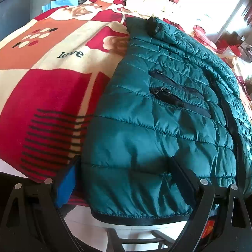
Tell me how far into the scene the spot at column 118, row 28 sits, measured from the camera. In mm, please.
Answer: about 294 mm
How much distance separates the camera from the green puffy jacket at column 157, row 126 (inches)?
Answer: about 4.6 in
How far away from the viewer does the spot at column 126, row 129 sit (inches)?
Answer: about 4.2 in
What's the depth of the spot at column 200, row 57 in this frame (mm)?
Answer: about 225 mm
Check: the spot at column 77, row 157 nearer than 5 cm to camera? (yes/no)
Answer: no
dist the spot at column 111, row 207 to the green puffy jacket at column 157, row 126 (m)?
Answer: about 0.087 m
